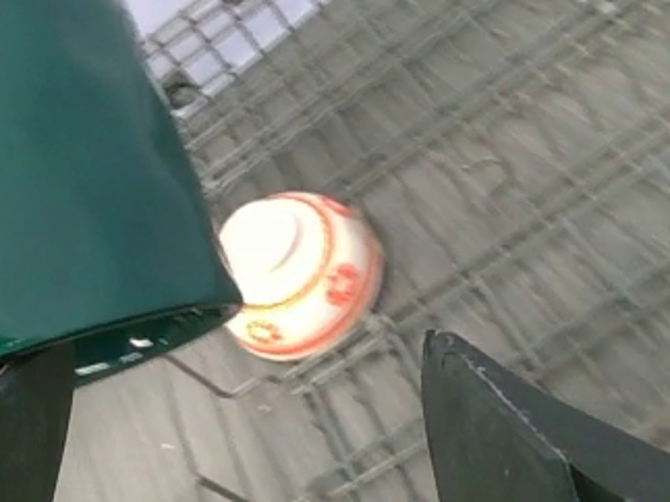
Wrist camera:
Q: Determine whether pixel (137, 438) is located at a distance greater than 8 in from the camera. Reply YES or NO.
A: YES
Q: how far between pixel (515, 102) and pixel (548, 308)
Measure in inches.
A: about 6 in
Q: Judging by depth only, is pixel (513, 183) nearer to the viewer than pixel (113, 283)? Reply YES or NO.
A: NO
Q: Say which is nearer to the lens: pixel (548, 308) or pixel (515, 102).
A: pixel (548, 308)
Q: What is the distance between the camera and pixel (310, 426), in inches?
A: about 19 in
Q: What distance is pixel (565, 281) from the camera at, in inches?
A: about 18 in
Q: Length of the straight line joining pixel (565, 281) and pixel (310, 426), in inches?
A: about 7 in
